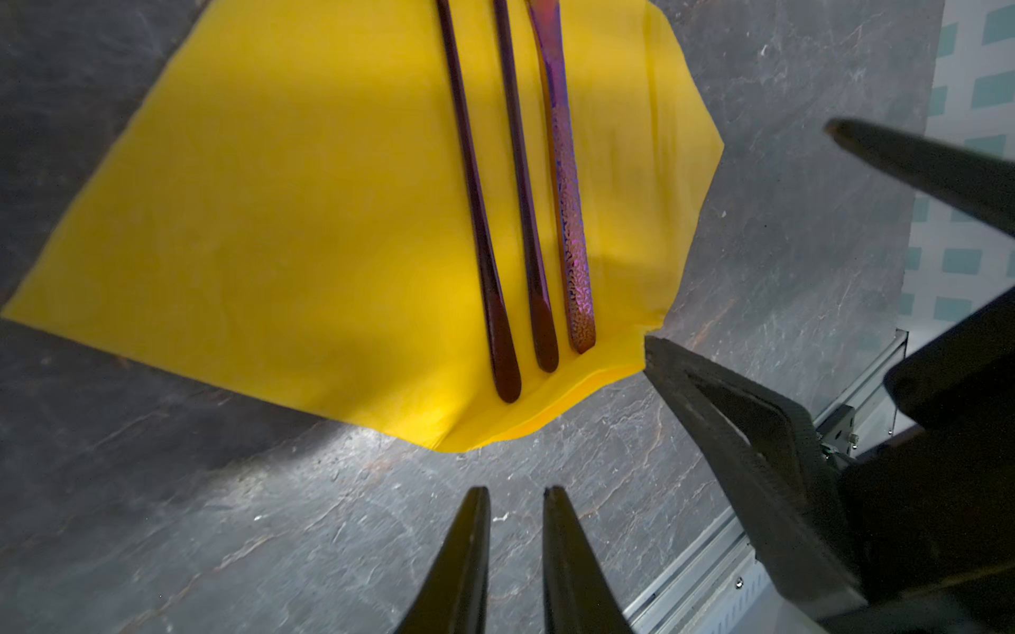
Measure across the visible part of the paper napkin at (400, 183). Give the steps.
Real span ≈ 22.0 cm
Endpoints: (141, 106), (684, 268)
Span in pixels = √((684 − 141)² + (268 − 106)²) = 567 px
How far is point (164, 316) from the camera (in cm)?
9.0
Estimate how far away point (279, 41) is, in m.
0.095
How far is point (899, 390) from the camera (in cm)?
11.7
